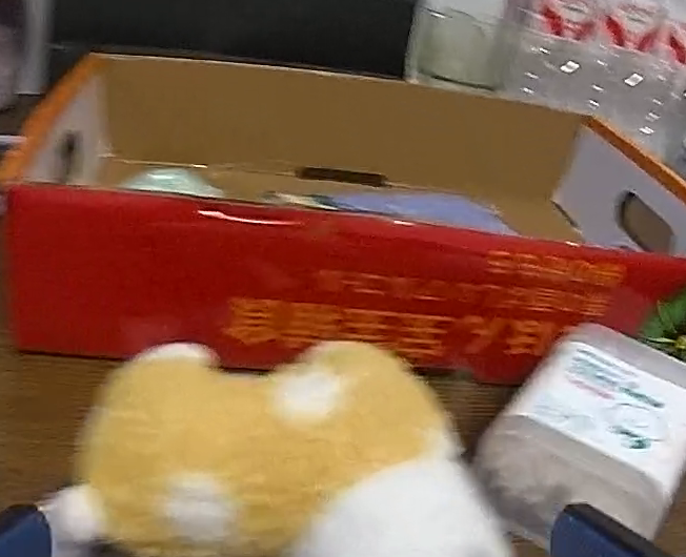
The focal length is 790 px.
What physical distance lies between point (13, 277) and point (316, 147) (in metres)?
0.265

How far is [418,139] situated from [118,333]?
280 mm

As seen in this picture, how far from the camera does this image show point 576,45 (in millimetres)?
622

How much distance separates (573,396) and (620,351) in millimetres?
41

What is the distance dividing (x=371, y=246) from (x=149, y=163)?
0.824ft

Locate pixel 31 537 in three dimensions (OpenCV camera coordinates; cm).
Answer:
(-5.2, 4.3, 11.8)

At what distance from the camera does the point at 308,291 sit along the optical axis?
0.292 metres

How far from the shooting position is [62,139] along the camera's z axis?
36.0cm

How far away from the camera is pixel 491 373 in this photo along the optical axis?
32.5 centimetres

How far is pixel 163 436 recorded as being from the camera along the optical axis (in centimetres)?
19.8

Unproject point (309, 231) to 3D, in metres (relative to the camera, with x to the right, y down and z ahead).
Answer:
(-0.012, -0.017, 0.278)

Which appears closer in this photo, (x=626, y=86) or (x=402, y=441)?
(x=402, y=441)

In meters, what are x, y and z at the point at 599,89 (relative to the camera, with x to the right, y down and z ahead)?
(0.226, -0.167, 0.654)

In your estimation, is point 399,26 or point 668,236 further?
point 399,26

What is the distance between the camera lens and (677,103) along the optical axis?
670mm

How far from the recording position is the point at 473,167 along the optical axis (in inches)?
20.66

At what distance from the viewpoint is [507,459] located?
244mm

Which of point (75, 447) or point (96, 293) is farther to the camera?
point (96, 293)

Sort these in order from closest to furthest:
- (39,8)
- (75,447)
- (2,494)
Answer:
(2,494) < (75,447) < (39,8)

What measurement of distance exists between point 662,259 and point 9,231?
0.834ft

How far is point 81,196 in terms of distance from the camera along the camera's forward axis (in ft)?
0.862

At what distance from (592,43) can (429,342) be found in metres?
0.424

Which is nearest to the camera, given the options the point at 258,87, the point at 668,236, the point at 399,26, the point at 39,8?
the point at 668,236
